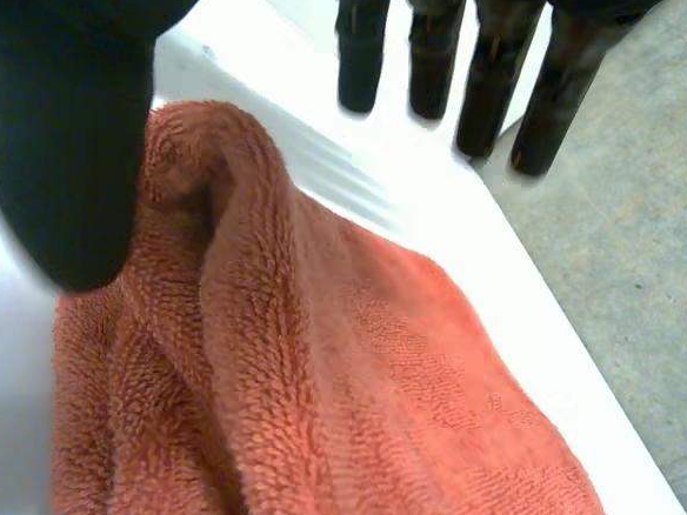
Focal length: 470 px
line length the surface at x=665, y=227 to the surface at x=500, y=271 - 242 mm.
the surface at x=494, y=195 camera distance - 810 mm.
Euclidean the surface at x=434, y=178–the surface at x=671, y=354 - 362 mm.
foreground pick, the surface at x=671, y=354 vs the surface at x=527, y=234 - The surface at x=671, y=354.
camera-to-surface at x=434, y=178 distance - 613 mm.
